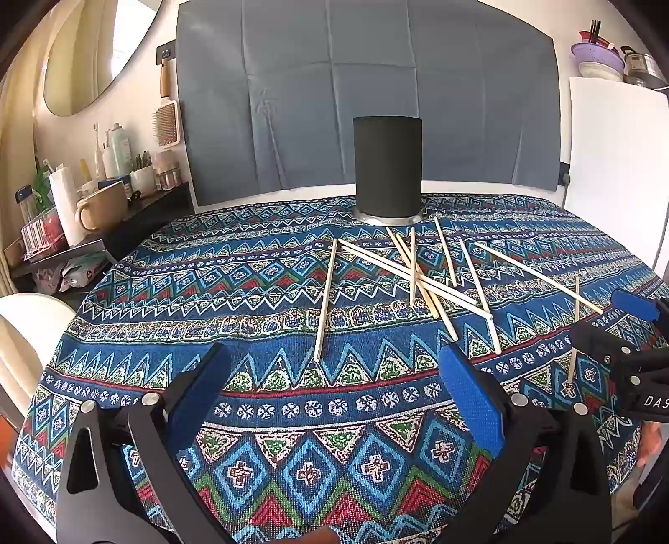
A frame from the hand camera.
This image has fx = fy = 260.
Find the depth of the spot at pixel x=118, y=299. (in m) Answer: About 0.24 m.
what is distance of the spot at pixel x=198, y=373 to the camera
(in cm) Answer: About 8 cm.
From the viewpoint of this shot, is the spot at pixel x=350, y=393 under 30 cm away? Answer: Yes.
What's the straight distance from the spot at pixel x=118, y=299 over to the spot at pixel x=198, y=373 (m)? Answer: About 0.28 m.
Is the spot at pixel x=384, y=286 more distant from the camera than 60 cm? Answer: No.
